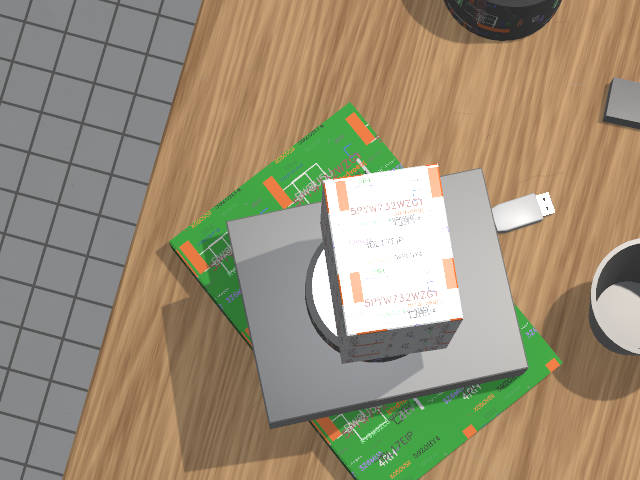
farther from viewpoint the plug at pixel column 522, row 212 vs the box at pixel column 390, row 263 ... The plug.
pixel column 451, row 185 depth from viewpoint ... 1.30 metres.
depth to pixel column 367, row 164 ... 1.34 metres.
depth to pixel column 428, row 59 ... 1.38 metres.
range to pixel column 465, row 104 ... 1.38 metres.
